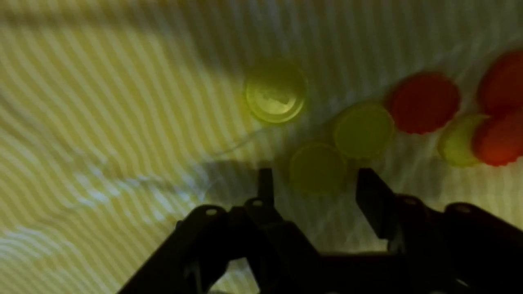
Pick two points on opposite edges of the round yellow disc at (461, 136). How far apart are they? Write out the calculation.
Physical span: about 2.7 cm
Opposite edges: (456, 165), (465, 116)
Span in pixels = sqrt((465 - 456)^2 + (165 - 116)^2) = 50 px
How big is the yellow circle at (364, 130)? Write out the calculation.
Physical span: about 3.0 cm
Opposite edges: (334, 130), (393, 130)
Span in pixels = 393 - 334 = 59 px
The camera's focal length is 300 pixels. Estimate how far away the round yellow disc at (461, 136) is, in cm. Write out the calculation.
Distance = focal length * physical span / span in pixels = 300 * 2.7 / 50 = 16.2 cm
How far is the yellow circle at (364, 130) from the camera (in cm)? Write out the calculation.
Distance = focal length * physical span / span in pixels = 300 * 3.0 / 59 = 15.3 cm
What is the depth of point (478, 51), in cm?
13.9
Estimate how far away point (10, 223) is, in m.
0.173
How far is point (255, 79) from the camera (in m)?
0.141
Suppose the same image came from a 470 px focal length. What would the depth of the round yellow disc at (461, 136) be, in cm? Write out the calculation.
Distance = focal length * physical span / span in pixels = 470 * 2.7 / 50 = 25.4 cm
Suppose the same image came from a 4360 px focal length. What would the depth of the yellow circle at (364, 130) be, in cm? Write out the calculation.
Distance = focal length * physical span / span in pixels = 4360 * 3.0 / 59 = 221.7 cm
